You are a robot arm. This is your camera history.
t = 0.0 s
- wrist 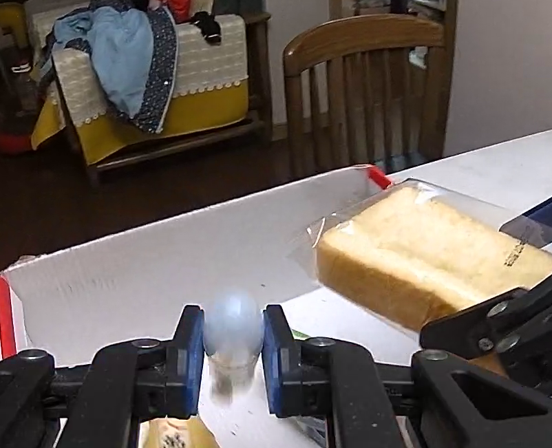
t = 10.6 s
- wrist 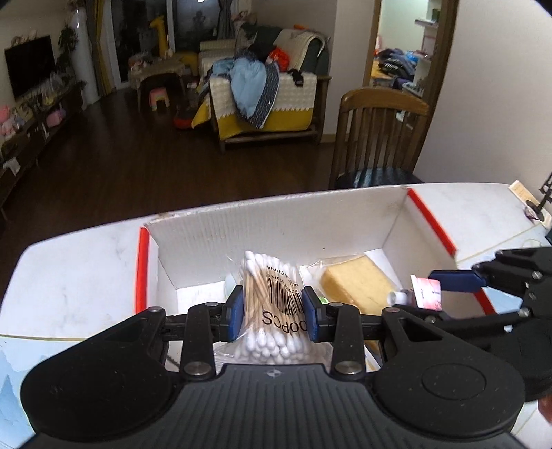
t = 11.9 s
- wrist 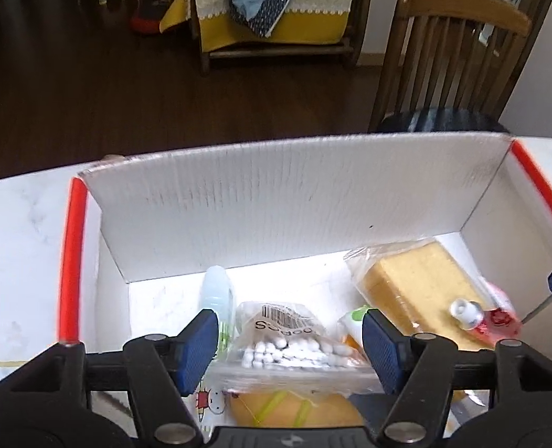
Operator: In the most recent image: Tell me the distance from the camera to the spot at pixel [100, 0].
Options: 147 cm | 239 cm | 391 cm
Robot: 239 cm
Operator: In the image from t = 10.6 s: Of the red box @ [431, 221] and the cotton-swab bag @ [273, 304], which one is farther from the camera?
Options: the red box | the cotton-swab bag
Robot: the red box
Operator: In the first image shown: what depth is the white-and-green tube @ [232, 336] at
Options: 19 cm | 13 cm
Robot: 13 cm
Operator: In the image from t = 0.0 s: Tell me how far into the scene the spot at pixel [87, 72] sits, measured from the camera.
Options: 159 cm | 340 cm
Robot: 159 cm
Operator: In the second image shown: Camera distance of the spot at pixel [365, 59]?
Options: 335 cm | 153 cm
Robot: 153 cm
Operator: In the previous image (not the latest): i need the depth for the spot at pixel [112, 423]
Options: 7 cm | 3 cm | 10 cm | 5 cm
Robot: 3 cm
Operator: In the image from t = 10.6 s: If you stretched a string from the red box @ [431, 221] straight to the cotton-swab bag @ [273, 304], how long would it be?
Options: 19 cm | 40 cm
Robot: 19 cm
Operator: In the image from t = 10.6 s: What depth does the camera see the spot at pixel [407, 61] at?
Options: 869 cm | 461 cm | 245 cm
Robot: 245 cm
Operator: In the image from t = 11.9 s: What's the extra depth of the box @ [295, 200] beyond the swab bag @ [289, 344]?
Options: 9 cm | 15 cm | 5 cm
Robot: 5 cm
